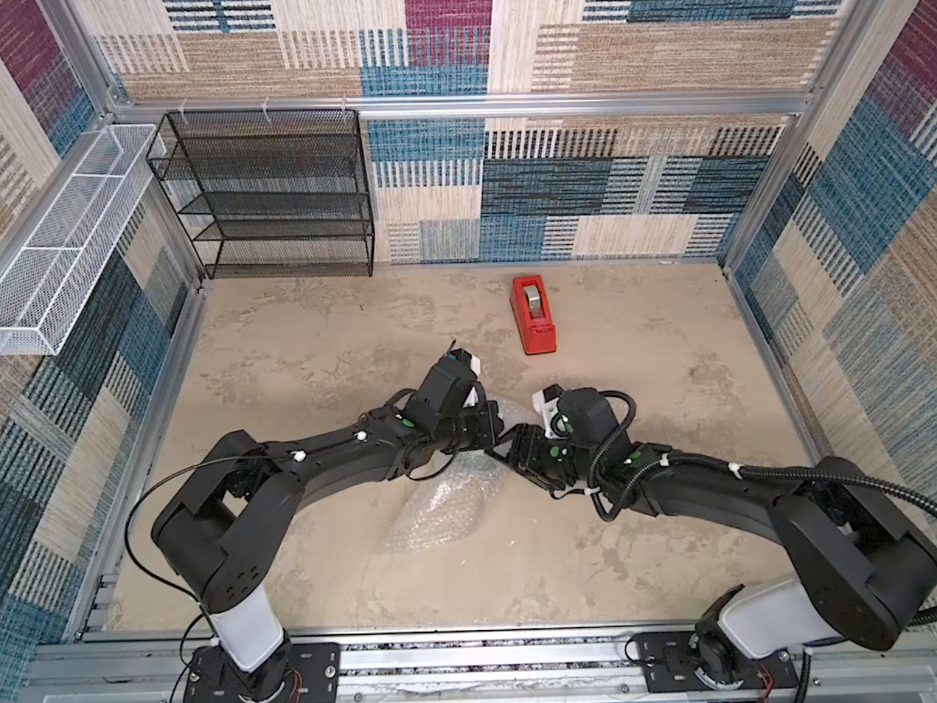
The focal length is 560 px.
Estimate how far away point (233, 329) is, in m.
1.13
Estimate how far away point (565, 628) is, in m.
0.80
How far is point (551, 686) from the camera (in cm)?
74.0
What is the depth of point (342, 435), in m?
0.60
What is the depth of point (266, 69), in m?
0.92
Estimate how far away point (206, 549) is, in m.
0.47
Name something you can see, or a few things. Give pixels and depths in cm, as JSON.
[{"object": "black wire mesh shelf", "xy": [265, 194], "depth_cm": 112.1}, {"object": "white wire mesh basket", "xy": [37, 300], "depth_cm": 72.2}, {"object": "red tape dispenser", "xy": [528, 296], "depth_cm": 108.0}, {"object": "aluminium mounting rail", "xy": [587, 676], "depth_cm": 75.1}]
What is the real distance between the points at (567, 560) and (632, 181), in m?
0.73
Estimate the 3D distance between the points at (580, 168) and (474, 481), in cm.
63.1
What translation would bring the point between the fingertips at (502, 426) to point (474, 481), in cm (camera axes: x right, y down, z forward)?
-4.7, 7.6, -4.3
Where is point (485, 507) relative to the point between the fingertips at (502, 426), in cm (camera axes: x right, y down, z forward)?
-3.0, 12.0, -3.3
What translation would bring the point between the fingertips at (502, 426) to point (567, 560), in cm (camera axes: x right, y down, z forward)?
9.3, 19.4, -4.9
